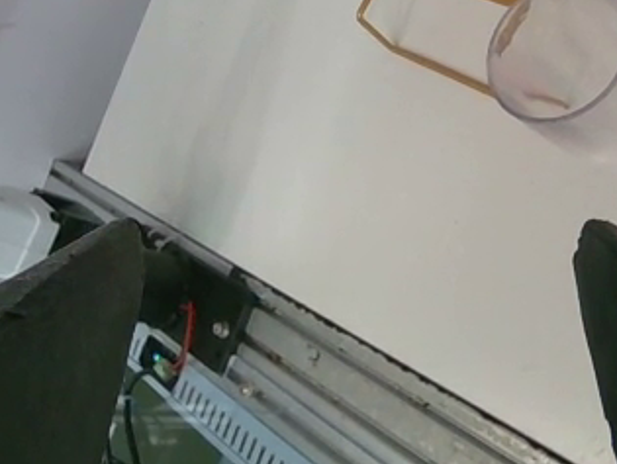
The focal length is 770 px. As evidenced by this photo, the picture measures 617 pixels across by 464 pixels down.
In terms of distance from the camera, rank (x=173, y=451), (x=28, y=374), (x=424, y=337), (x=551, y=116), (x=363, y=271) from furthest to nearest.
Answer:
1. (x=173, y=451)
2. (x=363, y=271)
3. (x=424, y=337)
4. (x=551, y=116)
5. (x=28, y=374)

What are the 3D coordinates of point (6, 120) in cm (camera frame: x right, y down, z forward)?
(-33.3, -12.5, 86.3)

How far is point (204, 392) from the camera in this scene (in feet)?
2.12

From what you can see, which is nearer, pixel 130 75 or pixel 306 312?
pixel 306 312

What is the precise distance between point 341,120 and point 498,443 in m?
0.27

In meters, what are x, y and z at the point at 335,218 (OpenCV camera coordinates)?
(0.021, -0.011, 0.588)

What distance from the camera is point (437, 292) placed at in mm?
512

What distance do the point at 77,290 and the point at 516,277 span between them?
1.283 feet

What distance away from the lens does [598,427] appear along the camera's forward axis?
422 mm

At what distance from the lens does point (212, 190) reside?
2.293ft

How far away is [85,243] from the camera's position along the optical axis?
13.1 centimetres

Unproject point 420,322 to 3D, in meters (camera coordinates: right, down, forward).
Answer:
(0.075, 0.059, 0.517)

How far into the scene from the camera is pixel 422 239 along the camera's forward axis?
52.8 centimetres

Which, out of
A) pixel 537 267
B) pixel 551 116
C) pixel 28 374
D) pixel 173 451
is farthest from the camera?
pixel 173 451

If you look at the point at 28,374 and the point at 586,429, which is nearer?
the point at 28,374

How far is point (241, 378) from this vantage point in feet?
2.04

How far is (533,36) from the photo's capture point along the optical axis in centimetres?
26.3

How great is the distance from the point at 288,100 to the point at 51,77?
36.0cm

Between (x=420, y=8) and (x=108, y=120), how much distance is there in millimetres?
418

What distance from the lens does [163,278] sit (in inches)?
25.76

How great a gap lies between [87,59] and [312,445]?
552 mm

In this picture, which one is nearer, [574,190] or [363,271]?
[574,190]

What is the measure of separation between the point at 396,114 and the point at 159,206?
28.4 cm
